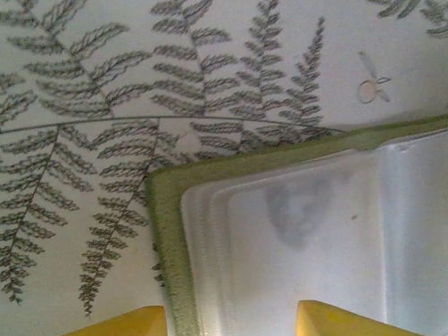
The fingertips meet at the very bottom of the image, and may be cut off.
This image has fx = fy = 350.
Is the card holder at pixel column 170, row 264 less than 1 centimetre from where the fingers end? no
